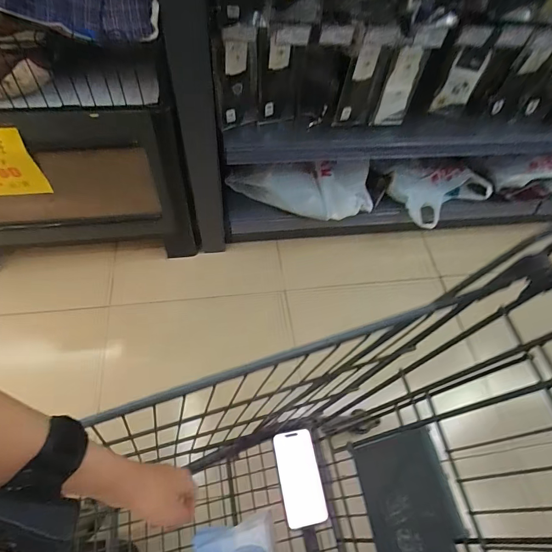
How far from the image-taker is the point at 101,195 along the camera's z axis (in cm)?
103.9

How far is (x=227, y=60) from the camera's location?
951 mm

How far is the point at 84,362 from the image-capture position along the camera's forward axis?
3.928ft

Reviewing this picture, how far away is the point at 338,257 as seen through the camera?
55.66 inches

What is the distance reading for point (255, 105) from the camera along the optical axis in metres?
1.09

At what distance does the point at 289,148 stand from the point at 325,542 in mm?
973

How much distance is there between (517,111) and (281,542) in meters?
1.37

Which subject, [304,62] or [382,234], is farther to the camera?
[382,234]

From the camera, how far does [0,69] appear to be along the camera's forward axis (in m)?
0.73

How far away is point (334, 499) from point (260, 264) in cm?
88.2

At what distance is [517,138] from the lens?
1192 millimetres

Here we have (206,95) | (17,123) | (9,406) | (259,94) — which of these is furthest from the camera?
(259,94)

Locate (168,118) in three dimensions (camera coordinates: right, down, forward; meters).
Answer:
(-0.263, -0.385, 0.904)

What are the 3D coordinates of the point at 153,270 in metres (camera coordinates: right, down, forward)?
(-0.426, -0.018, 1.287)

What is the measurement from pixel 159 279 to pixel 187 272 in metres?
0.10

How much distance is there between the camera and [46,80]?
0.76 metres

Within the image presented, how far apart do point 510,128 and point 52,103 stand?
1.33 meters

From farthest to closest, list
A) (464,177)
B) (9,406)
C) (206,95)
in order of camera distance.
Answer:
(464,177) > (206,95) > (9,406)

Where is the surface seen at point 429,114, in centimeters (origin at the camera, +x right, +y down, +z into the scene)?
(50.1, -52.7, 120.6)

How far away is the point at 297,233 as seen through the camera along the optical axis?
4.628ft

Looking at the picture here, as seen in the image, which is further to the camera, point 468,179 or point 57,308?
point 468,179

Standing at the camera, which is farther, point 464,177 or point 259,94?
point 464,177

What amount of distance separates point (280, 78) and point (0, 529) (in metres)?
1.20
